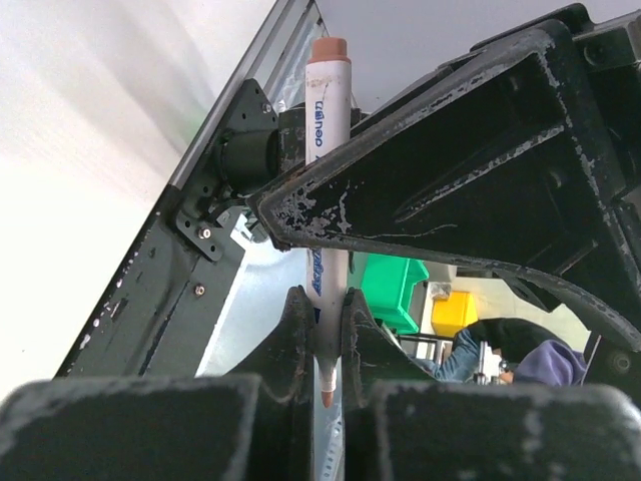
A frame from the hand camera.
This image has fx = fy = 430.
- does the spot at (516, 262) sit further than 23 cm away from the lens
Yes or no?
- no
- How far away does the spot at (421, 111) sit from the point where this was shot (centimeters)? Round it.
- I'd estimate 11 cm.
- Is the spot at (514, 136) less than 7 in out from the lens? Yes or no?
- yes
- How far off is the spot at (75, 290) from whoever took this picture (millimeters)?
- 310 mm or so.
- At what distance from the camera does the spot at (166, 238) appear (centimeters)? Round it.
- Looks like 38 cm.
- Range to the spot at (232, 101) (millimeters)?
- It's about 453 mm away.
